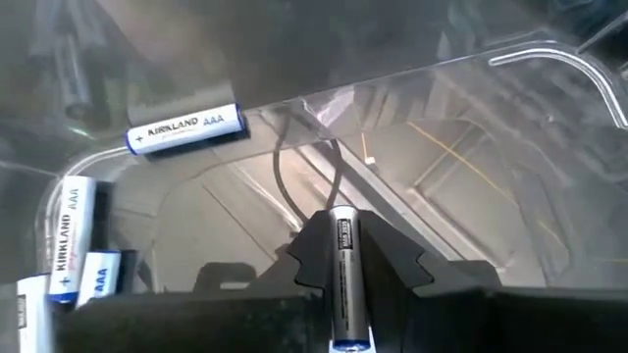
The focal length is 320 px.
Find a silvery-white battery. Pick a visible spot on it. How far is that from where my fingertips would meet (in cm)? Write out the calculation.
Where the fingertips would meet: pixel (343, 232), depth ≈ 10.9 cm
Silvery-white battery: pixel (212, 123), depth ≈ 12.8 cm
Forward = object depth - fingertip depth = 12.8 - 10.9 = 1.9 cm
Right of the fingertips ≈ -5.1 cm
Down from the fingertips ≈ -4.0 cm
Straight-line distance = sqrt(forward^2 + right^2 + down^2) = sqrt(1.9^2 + (-5.1)^2 + (-4.0)^2) = 6.8 cm
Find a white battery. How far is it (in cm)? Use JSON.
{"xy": [99, 282], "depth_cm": 11.2}
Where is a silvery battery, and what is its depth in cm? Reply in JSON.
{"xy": [349, 323], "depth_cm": 7.7}
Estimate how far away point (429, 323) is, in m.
0.055
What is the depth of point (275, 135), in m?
0.132
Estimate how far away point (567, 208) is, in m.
0.116
